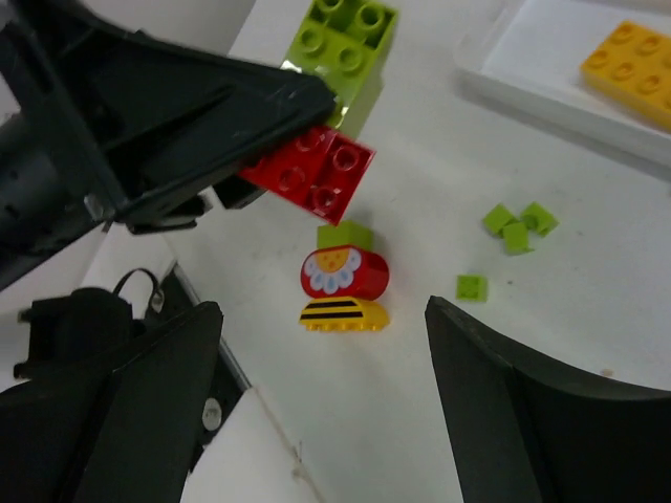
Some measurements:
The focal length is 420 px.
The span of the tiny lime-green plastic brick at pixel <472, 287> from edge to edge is 2 cm.
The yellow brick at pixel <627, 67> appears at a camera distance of 22 cm.
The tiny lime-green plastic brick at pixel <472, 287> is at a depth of 26 cm.
